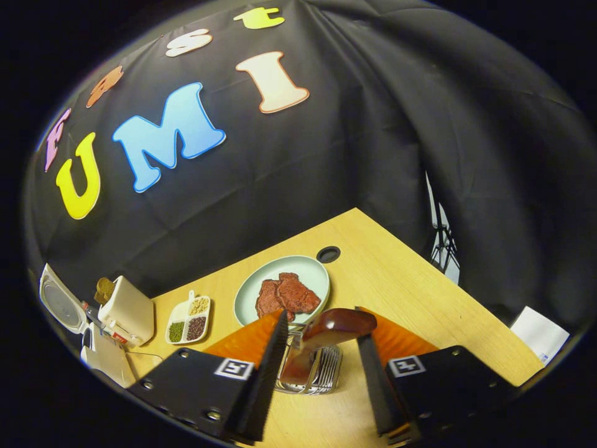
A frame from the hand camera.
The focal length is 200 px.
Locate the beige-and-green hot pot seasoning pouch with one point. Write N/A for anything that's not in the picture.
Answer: N/A
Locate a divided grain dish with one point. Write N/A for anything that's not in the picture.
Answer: (188,321)
